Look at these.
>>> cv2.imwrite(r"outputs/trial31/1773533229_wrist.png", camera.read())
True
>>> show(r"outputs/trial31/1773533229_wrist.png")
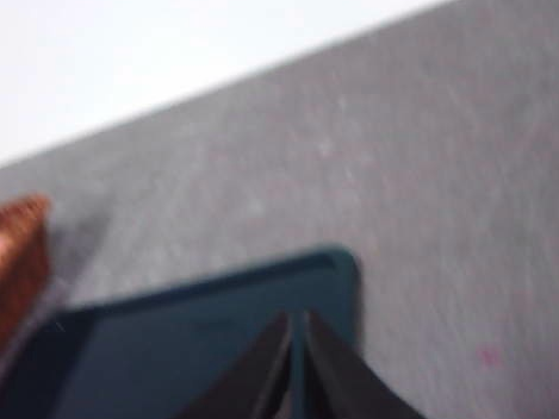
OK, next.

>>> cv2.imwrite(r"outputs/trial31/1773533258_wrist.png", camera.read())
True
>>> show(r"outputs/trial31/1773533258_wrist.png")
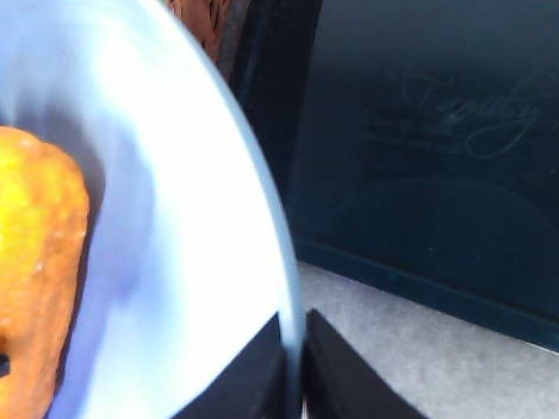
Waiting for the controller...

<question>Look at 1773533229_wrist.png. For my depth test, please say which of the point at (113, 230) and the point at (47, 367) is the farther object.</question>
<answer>The point at (113, 230).</answer>
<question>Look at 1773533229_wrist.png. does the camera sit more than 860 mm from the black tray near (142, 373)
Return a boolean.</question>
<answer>False</answer>
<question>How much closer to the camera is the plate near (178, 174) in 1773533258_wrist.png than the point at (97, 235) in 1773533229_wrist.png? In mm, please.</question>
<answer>396 mm.</answer>
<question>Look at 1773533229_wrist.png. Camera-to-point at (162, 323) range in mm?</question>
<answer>Approx. 376 mm.</answer>
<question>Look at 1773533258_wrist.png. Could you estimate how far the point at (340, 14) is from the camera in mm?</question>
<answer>Approx. 275 mm.</answer>
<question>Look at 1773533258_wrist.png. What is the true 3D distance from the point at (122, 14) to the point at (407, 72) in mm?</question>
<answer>Approx. 151 mm.</answer>
